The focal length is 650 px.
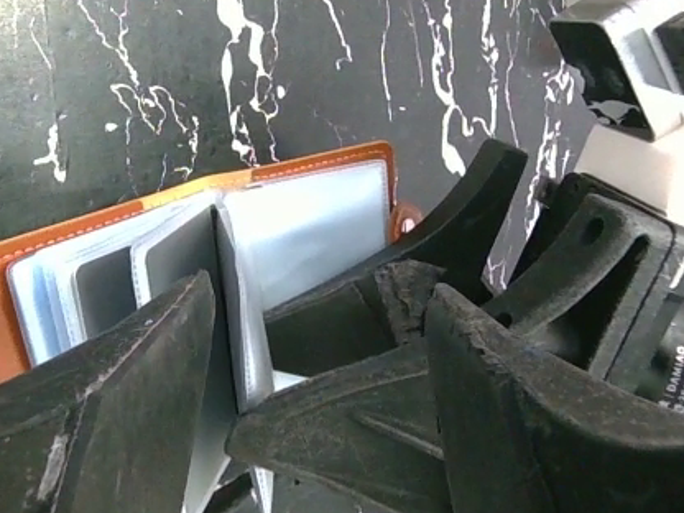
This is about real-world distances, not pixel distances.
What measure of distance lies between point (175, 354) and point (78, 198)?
3.47 inches

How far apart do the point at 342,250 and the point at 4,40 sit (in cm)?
12.9

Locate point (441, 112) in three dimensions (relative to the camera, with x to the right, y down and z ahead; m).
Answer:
(0.051, -0.073, 0.326)

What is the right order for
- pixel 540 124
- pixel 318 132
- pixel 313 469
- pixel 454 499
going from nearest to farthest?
1. pixel 454 499
2. pixel 313 469
3. pixel 318 132
4. pixel 540 124

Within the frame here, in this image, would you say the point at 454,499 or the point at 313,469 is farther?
the point at 313,469

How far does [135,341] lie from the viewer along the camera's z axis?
0.10m

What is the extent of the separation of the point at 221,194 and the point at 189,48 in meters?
0.05

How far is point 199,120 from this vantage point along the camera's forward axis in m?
0.21

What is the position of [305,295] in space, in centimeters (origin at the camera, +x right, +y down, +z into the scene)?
(-1.3, 1.4, 23.1)

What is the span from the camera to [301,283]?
0.23 metres

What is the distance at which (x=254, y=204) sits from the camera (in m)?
0.22

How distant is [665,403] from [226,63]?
0.17 m

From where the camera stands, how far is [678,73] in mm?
171

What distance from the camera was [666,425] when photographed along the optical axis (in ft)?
0.24

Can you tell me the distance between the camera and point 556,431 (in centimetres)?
7.1

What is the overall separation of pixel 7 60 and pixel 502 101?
28.1 centimetres

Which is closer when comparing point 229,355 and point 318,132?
point 229,355

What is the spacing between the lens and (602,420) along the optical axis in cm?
7.5

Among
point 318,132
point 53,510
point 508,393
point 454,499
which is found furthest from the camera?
point 318,132

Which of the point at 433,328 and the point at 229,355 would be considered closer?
the point at 433,328

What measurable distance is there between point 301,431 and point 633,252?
0.10m

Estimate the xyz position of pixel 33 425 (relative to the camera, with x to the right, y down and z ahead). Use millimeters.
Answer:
(-33, 18, 68)

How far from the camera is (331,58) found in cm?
25.7
